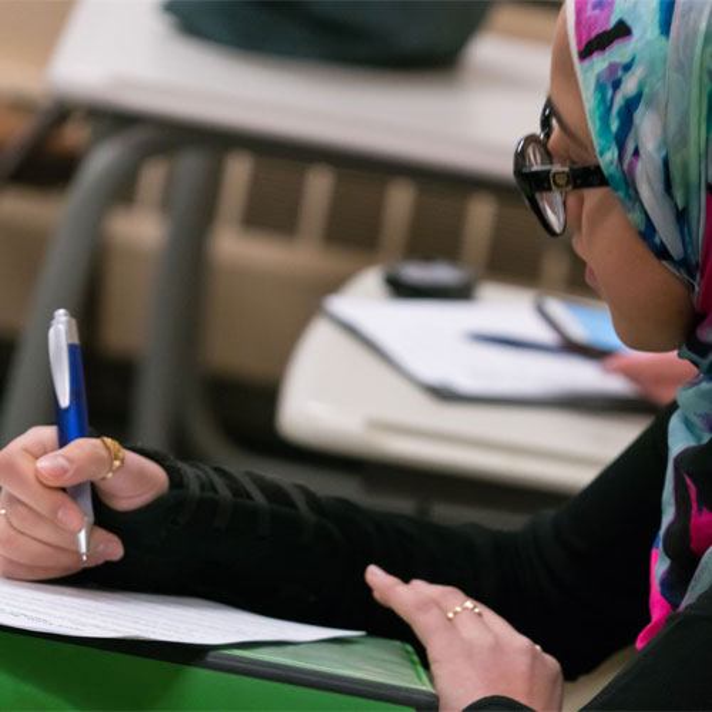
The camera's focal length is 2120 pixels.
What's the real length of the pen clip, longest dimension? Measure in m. about 0.05 metres
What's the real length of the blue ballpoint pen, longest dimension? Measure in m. about 0.13 metres
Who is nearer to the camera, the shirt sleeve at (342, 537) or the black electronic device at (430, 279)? the shirt sleeve
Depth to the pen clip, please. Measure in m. about 1.13 metres
